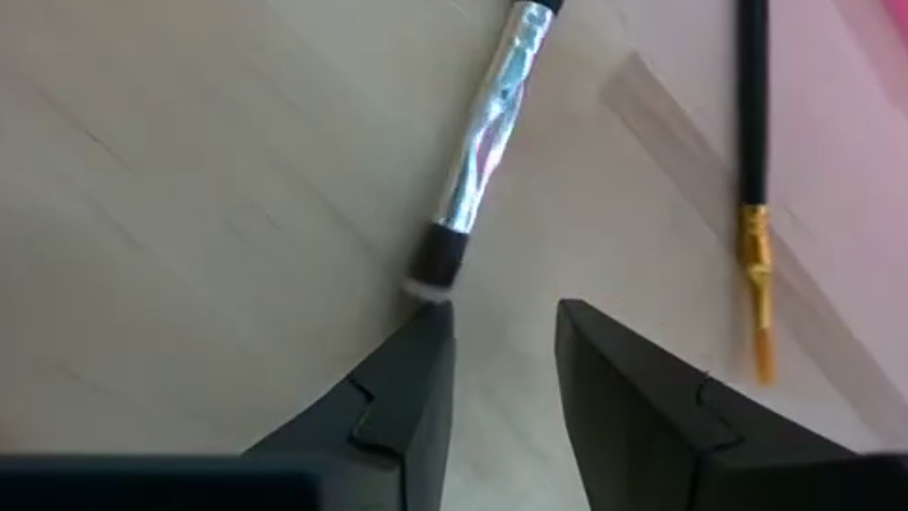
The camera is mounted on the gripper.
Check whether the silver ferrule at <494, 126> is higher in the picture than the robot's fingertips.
yes
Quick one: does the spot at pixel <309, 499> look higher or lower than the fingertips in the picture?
lower
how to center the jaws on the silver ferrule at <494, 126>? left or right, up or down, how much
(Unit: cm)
0.3 centimeters left and 3.3 centimeters up
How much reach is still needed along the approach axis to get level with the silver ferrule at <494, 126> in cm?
1.0 centimeters
